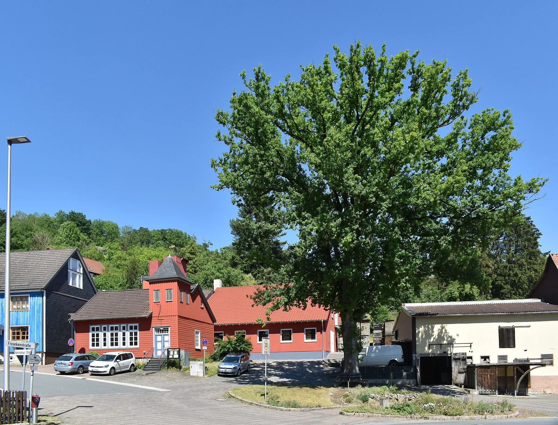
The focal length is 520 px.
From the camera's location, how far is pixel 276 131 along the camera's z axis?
91.5ft

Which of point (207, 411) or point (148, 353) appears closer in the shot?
point (207, 411)

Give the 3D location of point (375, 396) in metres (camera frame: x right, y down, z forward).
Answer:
(4.41, 8.37, 23.44)

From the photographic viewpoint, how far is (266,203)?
29984 millimetres

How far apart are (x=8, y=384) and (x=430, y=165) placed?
21422 mm

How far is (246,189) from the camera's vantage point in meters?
28.5

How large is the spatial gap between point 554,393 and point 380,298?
48.8ft

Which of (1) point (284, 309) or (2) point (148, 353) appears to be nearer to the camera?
(1) point (284, 309)

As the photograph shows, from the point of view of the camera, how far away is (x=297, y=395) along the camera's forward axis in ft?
84.6

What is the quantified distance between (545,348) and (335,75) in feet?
73.5

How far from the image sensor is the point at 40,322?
129 ft

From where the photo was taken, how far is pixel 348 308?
27891mm

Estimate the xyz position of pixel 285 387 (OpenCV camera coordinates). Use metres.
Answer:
(0.37, 9.72, 28.59)

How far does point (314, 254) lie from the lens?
94.4 ft

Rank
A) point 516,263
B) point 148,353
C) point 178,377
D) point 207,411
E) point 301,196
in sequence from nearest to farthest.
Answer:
point 207,411 → point 301,196 → point 178,377 → point 148,353 → point 516,263

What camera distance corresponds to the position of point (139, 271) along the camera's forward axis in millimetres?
68938

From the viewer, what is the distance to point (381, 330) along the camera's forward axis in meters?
55.8

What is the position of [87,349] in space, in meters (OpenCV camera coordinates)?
(-15.23, 10.92, 40.94)

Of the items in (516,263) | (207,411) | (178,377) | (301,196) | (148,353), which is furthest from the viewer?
(516,263)

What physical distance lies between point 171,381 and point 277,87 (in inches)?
734

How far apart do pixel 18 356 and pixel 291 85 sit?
28.6 meters

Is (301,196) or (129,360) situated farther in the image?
(129,360)

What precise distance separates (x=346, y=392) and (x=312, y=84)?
15.5 metres
